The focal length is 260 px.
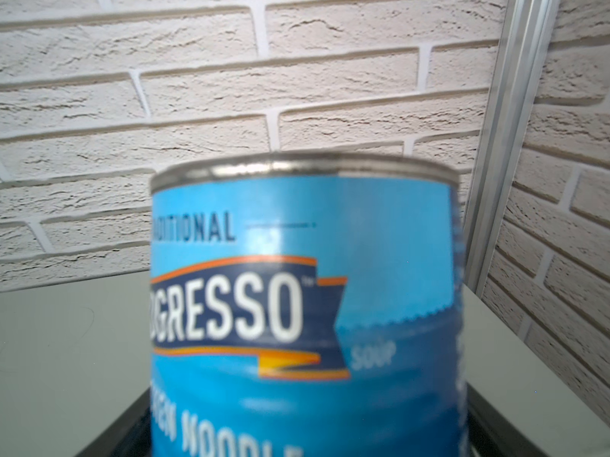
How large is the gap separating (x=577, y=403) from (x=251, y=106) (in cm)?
33.9

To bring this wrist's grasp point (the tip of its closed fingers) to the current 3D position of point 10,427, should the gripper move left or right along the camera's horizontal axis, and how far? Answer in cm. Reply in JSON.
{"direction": "left", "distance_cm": 17.4}

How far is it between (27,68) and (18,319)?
0.229 m

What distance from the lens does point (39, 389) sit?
6.90 inches

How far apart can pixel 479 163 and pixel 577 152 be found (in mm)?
99

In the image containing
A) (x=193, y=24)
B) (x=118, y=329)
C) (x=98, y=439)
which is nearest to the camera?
(x=98, y=439)

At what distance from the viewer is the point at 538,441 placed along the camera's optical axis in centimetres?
12.5

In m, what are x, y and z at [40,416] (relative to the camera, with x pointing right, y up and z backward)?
(-0.160, -0.107, -0.160)

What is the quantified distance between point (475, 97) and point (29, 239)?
0.594 m

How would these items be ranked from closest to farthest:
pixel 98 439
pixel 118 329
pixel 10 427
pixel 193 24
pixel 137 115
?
1. pixel 98 439
2. pixel 10 427
3. pixel 118 329
4. pixel 193 24
5. pixel 137 115

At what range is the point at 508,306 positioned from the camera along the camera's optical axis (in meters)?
0.364

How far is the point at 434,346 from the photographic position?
0.172 ft

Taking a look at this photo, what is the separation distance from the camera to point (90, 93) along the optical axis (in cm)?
27.1

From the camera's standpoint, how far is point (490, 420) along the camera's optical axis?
0.063 m

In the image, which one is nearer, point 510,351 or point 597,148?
point 510,351

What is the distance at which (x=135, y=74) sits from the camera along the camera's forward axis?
0.878ft

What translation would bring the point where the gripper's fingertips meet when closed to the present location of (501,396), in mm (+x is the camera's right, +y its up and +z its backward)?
(109, -39, -48)

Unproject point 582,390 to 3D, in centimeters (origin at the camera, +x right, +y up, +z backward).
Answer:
(29.8, -16.2, -27.5)

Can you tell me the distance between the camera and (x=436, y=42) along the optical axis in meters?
0.282

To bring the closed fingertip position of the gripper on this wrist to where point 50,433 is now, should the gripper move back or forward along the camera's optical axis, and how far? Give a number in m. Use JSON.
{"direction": "forward", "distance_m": 0.055}

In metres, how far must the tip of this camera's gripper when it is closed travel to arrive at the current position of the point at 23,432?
0.183

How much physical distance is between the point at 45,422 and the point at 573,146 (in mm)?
472

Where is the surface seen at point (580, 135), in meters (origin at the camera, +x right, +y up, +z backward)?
(0.269, 0.085, -0.245)

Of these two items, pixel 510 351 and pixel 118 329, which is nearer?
pixel 510 351

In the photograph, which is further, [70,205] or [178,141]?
[70,205]

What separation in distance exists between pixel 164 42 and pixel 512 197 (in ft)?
1.457

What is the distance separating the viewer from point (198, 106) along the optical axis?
0.288 meters
